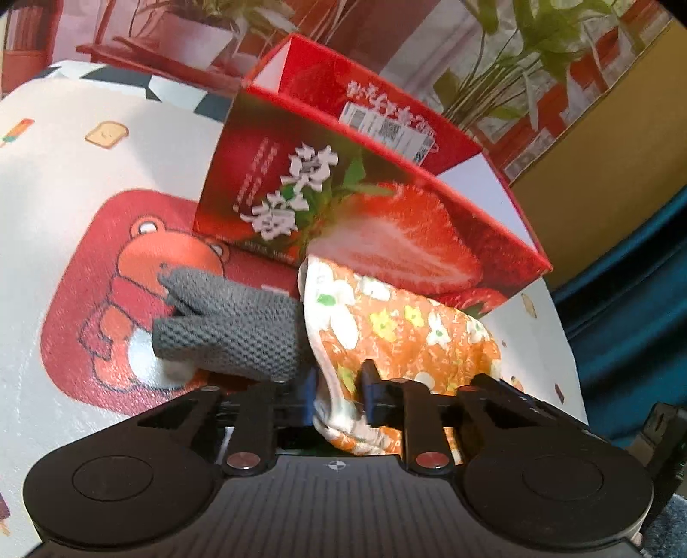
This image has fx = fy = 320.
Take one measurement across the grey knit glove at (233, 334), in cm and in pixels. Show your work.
Actual span ≈ 5.0 cm
Edges: (224, 375), (246, 285)
Apparent span = sqrt((246 - 224)^2 + (375 - 285)^2) = 93 px
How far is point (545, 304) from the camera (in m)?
0.53
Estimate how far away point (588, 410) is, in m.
0.44
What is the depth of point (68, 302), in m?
0.15
